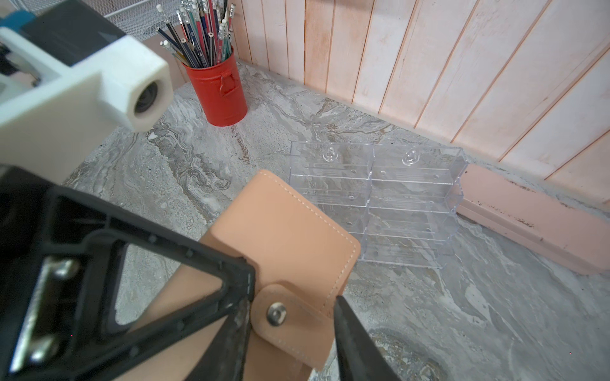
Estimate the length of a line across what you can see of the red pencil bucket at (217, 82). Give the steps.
Actual span ≈ 10.8 cm
Edges: (211, 67), (227, 125)
Apparent span = √((227 - 211)² + (125 - 67)²) = 60 px
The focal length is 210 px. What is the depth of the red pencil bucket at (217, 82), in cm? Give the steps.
Depth = focal length · actual span / apparent span = 210 · 10.8 / 60 = 37.8 cm
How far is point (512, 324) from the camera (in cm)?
23.7
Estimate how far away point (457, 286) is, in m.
0.260
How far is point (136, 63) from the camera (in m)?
0.089
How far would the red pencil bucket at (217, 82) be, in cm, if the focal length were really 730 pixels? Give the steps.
Depth = focal length · actual span / apparent span = 730 · 10.8 / 60 = 131.4 cm
